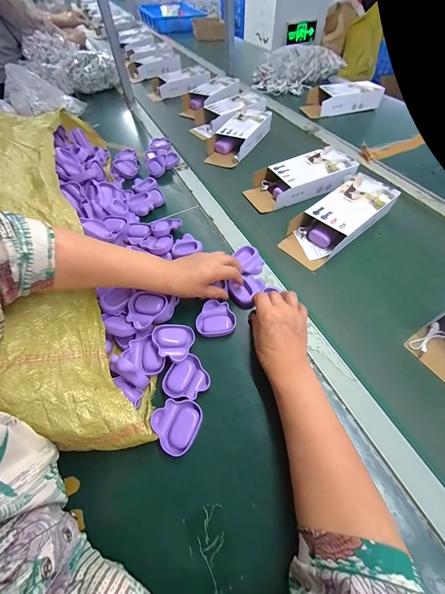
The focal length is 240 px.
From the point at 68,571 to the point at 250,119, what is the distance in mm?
899

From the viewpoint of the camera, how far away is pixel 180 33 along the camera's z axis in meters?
1.44

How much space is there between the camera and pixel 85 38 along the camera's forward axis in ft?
4.29

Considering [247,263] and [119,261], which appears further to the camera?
[247,263]

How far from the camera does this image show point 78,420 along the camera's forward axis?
267 millimetres

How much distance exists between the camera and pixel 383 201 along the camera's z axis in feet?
1.54

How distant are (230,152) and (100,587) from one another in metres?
0.82

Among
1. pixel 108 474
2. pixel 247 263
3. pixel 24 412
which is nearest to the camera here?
pixel 24 412

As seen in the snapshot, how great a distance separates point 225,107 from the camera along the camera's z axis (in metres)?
0.75

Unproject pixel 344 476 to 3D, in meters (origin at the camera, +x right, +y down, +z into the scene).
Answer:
(0.118, 0.174, 0.233)

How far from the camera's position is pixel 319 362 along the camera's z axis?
358mm

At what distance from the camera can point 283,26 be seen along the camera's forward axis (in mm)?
1873

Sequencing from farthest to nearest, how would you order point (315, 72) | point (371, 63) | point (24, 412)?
point (371, 63), point (315, 72), point (24, 412)

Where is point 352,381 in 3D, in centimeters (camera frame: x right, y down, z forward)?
(18.1, 11.7, 33.6)

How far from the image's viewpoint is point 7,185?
1.249 ft

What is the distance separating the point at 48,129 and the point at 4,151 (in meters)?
0.12

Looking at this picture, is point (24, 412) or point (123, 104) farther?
point (123, 104)

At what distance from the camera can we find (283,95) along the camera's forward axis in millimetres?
868

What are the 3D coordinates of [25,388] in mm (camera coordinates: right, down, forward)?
(-214, 100, 263)

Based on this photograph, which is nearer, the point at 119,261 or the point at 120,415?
the point at 120,415

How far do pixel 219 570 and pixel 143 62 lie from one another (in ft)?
5.06

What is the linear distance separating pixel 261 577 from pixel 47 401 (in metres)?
0.28

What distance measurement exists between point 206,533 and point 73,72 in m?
1.39
